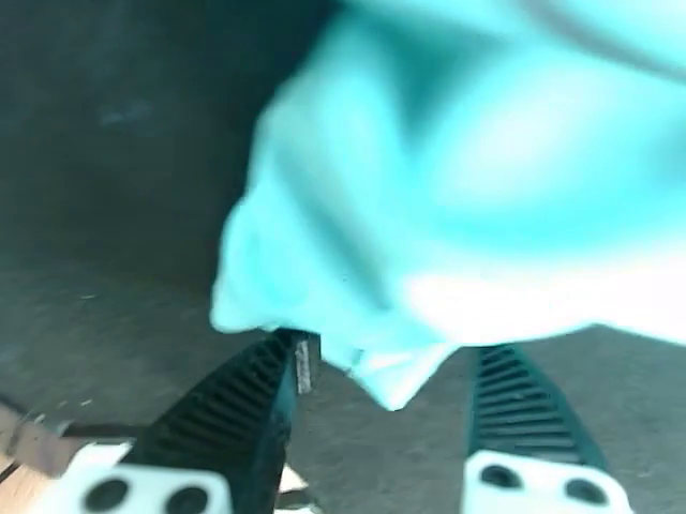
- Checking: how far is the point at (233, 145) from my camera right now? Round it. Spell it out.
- Eleven centimetres.
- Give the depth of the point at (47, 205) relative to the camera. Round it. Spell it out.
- Thirteen centimetres.
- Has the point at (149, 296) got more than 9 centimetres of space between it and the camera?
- Yes.
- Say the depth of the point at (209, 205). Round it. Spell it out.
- Twelve centimetres.
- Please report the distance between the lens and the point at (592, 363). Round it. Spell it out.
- Fourteen centimetres.
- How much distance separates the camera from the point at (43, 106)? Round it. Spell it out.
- Twelve centimetres.
